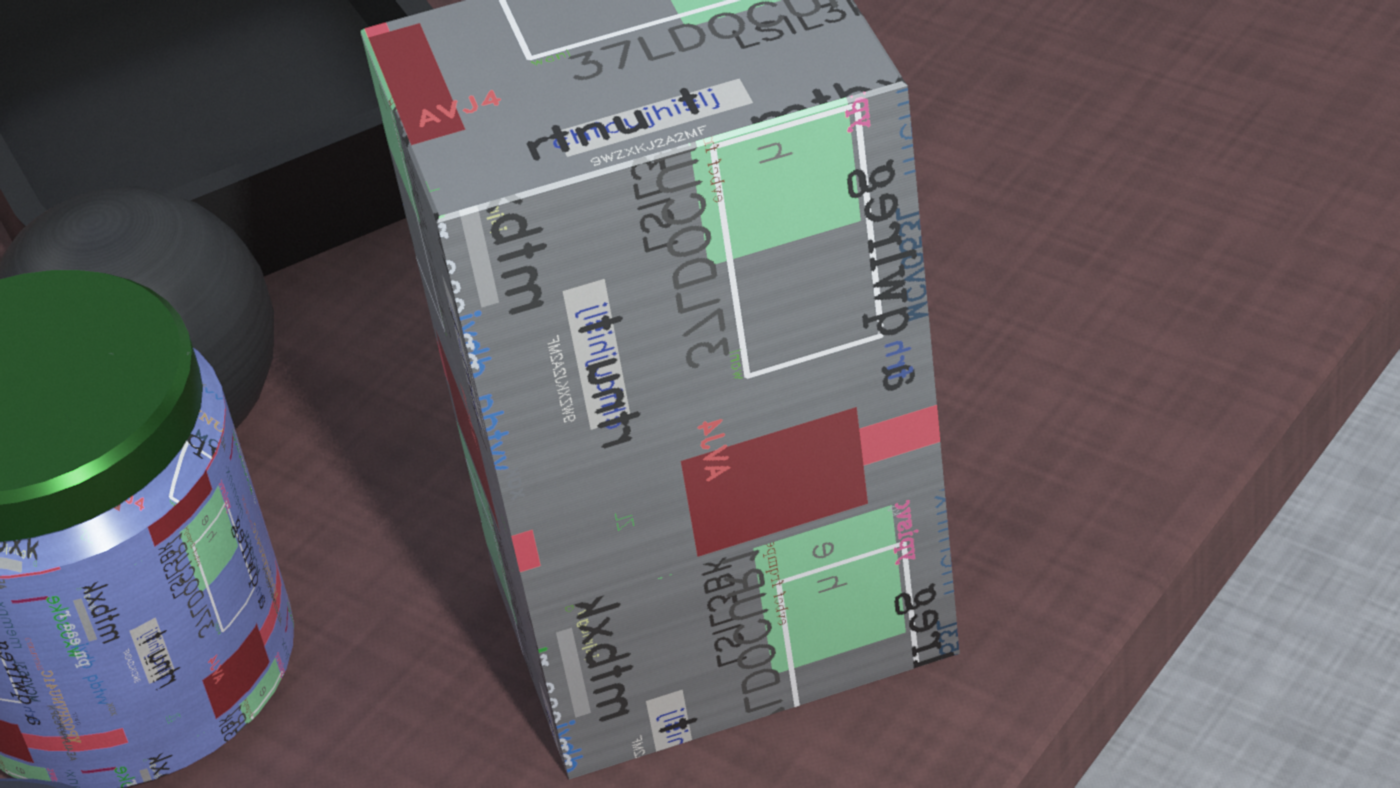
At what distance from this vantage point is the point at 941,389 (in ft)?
2.49

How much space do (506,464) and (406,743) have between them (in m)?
0.11

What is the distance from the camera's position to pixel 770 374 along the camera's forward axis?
2.021ft

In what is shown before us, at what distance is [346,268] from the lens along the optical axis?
2.704ft

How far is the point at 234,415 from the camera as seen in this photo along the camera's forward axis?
74.7 centimetres

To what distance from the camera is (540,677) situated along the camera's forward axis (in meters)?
0.67

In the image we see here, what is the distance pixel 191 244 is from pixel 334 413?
70 mm

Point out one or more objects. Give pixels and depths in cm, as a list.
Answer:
- box (680, 348): 60.4 cm

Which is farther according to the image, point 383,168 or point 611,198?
point 383,168

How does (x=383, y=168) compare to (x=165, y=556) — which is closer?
(x=165, y=556)

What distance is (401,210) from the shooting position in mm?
835

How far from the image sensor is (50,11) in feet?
3.03

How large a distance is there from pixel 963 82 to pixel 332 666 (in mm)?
266

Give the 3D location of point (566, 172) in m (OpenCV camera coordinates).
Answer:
(-0.026, -0.043, 0.570)

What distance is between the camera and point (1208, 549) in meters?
0.72

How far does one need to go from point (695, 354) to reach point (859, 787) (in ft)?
0.40

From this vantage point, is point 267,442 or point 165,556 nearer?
point 165,556

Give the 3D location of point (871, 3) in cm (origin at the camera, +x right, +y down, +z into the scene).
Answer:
(5.2, -11.7, 88.6)
